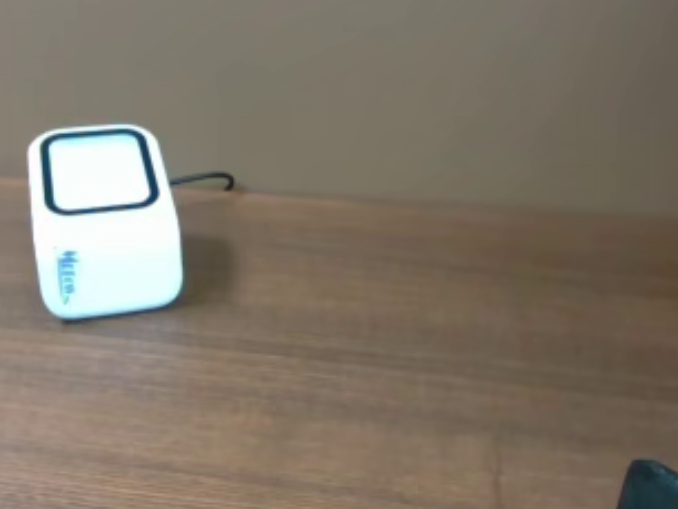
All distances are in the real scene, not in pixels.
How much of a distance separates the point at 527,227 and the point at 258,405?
30.2 cm

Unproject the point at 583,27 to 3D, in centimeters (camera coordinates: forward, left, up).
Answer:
(55.0, -18.1, 16.9)

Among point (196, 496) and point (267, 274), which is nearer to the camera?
point (196, 496)

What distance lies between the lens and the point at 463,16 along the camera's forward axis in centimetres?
55.0

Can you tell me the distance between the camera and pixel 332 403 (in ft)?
1.289

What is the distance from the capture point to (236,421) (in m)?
0.375

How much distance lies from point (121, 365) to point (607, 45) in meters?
0.421

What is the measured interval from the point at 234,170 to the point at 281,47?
0.377 ft

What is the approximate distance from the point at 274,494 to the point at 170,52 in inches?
15.02

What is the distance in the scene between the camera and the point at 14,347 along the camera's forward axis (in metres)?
0.416

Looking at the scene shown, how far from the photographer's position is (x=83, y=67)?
584 mm

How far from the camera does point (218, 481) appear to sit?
339mm

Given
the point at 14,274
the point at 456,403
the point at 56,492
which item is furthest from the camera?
the point at 14,274

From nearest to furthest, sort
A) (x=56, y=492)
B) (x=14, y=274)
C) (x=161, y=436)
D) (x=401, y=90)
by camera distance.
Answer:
1. (x=56, y=492)
2. (x=161, y=436)
3. (x=14, y=274)
4. (x=401, y=90)

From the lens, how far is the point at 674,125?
583 millimetres

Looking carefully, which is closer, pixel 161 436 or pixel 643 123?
pixel 161 436

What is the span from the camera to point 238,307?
0.469 m

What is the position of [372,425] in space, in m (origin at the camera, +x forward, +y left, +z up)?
(0.379, -0.016, -0.088)

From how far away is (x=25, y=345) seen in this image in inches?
16.41

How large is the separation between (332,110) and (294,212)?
0.090m

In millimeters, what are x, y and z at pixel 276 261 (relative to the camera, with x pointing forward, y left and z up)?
(525, 46, -5)

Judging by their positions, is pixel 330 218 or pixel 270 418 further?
pixel 330 218

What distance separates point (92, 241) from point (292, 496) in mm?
200
